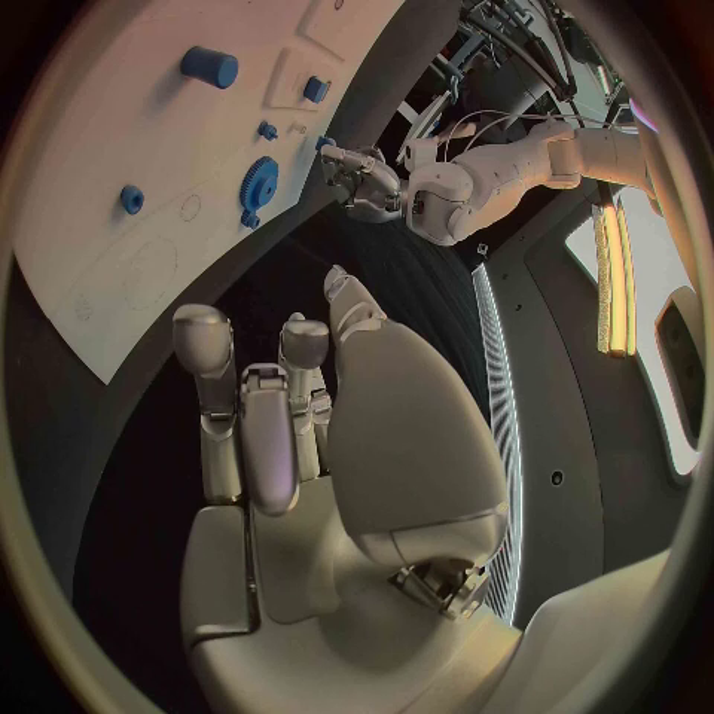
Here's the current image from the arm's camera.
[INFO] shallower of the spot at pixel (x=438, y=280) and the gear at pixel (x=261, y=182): gear at pixel (x=261, y=182)
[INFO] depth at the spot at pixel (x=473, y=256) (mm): 2587
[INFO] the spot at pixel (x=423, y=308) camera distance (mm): 1247
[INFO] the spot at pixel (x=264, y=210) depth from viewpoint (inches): 10.1
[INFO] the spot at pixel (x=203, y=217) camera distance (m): 0.151
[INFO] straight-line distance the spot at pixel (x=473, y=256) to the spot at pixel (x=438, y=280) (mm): 1627
